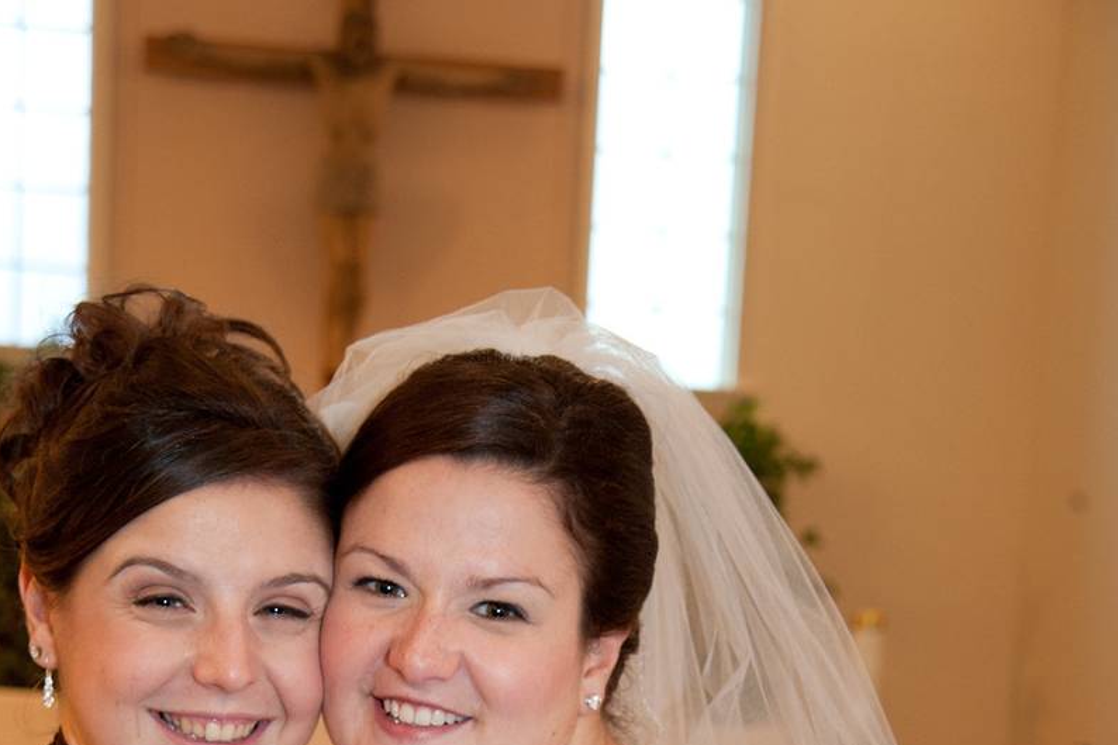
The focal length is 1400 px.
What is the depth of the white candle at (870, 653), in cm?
480.1
